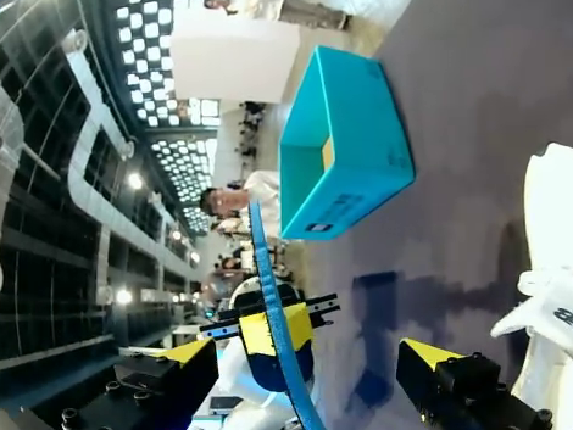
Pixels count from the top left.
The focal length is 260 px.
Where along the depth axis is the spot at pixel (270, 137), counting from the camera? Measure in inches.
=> The depth is 259.6 inches.
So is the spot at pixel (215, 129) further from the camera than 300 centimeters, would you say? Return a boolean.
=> true
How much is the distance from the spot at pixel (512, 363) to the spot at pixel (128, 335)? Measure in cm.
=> About 773.9 centimeters apart.
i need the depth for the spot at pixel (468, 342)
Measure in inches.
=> 8.7 inches, roughly.
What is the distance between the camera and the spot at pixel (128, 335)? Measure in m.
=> Around 5.531 meters.
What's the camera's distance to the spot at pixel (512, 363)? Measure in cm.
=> Roughly 15.2 centimeters from the viewpoint.
